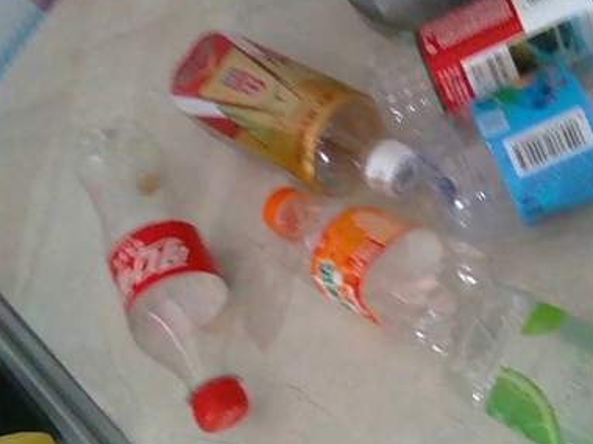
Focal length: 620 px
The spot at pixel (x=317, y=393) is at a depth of 0.347 m.
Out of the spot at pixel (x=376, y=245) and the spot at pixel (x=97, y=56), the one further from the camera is the spot at pixel (x=97, y=56).
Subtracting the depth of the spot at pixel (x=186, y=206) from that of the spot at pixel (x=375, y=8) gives -0.061 m.
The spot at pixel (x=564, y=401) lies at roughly 0.230 m from the camera.
